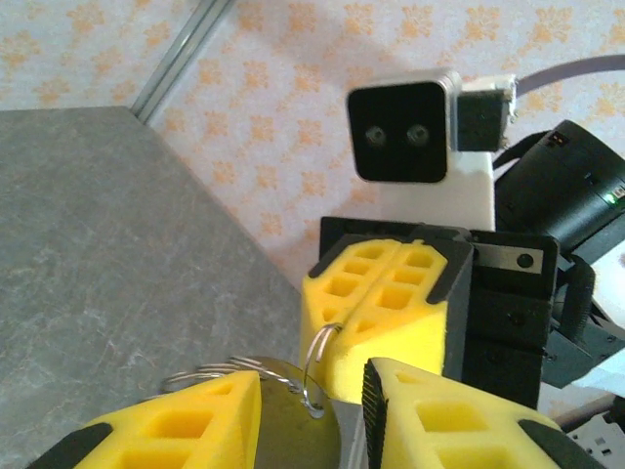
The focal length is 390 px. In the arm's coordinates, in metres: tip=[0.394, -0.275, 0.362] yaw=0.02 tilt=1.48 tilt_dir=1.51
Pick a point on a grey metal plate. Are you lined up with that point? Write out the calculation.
Grey metal plate: pixel (288, 430)
Spot straight below the gripper: (285, 395)
Error right in the image ~ 0.003 m
Error up in the image ~ -0.006 m
Image right, in the arm's axes = (cos(yaw), sin(yaw)) = (cos(0.02), sin(0.02)) = (1.000, 0.020)
Image up, in the arm's axes = (-sin(yaw), cos(yaw)) = (-0.020, 1.000)
Move = error right * image right + error up * image up = 0.003 * (1.000, 0.020) + (-0.006) * (-0.020, 1.000) = (0.003, -0.006) m
New position = tip + move = (0.394, -0.275) + (0.003, -0.006) = (0.397, -0.281) m
Length of the move = sqrt(0.003**2 + (-0.006)**2) = 0.007 m
Lined up (within 0.02 m)? 0.007 < 0.02, so yes
